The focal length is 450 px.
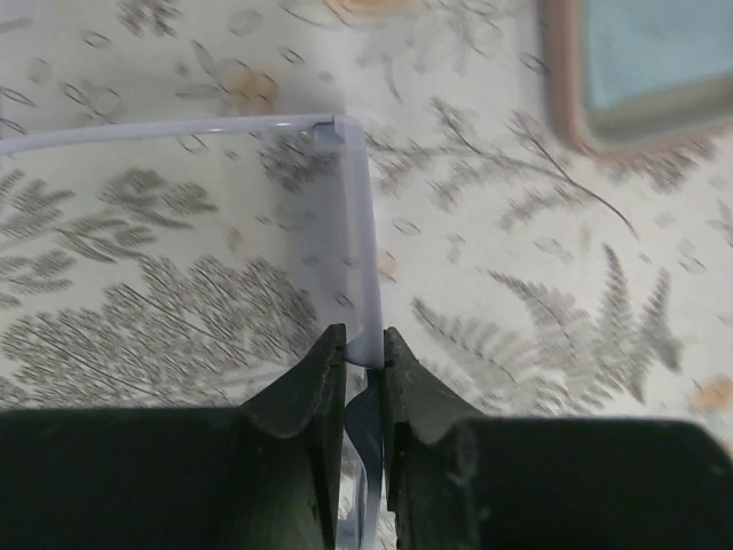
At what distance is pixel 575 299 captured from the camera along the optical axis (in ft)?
0.55

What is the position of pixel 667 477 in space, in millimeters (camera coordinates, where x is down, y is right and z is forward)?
(14, 21, 31)

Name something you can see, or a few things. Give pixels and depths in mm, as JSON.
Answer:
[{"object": "light blue cloth", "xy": [653, 52], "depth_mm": 136}, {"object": "whitish-framed sunglasses", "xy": [355, 228], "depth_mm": 147}]

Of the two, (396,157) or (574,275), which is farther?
(574,275)

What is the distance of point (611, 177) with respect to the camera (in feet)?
0.49

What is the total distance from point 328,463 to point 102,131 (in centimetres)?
11.4

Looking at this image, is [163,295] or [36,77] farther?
[163,295]

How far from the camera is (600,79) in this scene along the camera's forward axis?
136 mm

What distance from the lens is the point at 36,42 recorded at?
0.12 m

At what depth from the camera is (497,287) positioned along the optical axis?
0.16 meters

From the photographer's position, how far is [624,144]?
0.14 metres

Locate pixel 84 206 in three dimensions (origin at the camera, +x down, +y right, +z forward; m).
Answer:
(-0.022, -0.086, 0.135)

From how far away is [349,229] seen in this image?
14.7 cm

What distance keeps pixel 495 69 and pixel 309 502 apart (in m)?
0.13

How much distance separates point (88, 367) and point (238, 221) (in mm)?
76

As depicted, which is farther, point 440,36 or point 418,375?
point 440,36

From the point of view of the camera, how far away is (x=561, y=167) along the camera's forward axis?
0.15 meters

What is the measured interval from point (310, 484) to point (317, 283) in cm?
9.8
